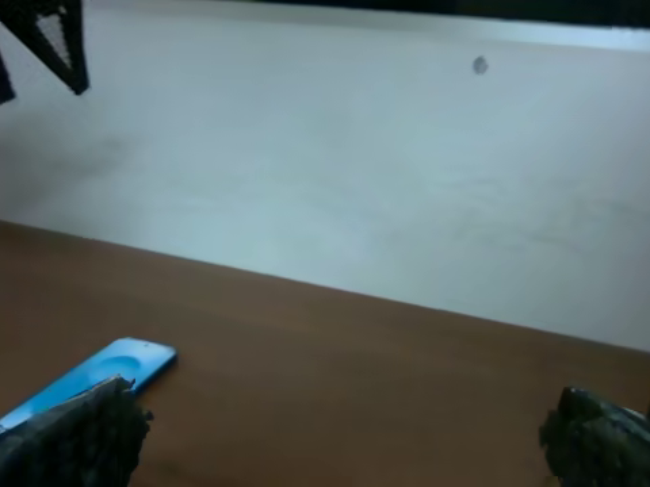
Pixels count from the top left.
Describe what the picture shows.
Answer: A gripper's dark fingers reach over a brown surface where a flat blue object lies, with a pale wall-like surface behind it.
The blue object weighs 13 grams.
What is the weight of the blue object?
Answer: 13 grams
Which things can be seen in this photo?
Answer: A blue object with a rounded end section, a brown surface, a pale upright panel or wall with a grey spot, and dark gripper fingers are in view.
Tell me the distance from the viewpoint to the white wall at pixel <366, 161>. (Unit: mm)
Answer: 607 millimeters
What depth would a depth sensor at the camera report for point <7, 388>? (Unit: mm)
Answer: 408 millimeters
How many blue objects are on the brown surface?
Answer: There is one blue object on the brown surface.
